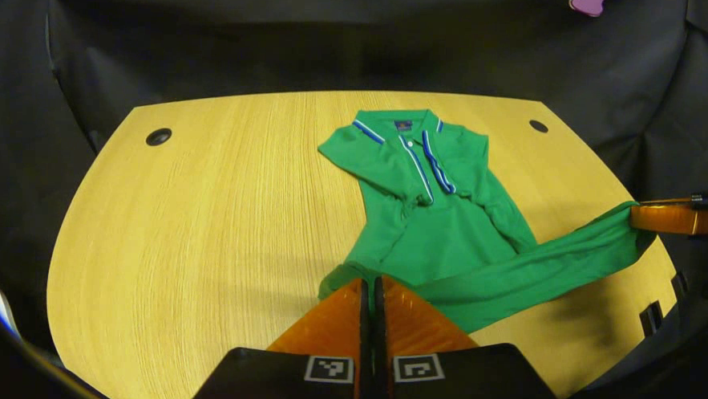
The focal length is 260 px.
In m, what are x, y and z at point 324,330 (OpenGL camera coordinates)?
(-0.012, -0.057, -0.087)

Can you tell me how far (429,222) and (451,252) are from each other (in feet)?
0.14

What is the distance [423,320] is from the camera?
0.09 meters

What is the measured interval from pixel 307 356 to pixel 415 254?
18.4 centimetres

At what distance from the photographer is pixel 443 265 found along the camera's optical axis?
223 millimetres

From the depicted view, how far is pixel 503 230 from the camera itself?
24.4 centimetres

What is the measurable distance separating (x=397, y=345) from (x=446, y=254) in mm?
172

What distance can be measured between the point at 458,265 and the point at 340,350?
18.0 cm

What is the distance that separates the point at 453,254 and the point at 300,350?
0.640ft

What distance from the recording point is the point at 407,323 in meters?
0.09

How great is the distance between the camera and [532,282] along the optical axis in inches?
7.64

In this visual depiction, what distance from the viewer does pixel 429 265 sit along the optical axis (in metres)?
0.22

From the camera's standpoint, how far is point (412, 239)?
24.4 centimetres

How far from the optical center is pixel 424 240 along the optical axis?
243mm

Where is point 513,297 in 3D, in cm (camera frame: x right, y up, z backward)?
(14.6, -10.6, -19.0)

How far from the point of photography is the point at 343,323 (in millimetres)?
92

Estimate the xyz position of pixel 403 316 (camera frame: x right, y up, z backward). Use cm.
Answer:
(2.0, -5.6, -9.5)
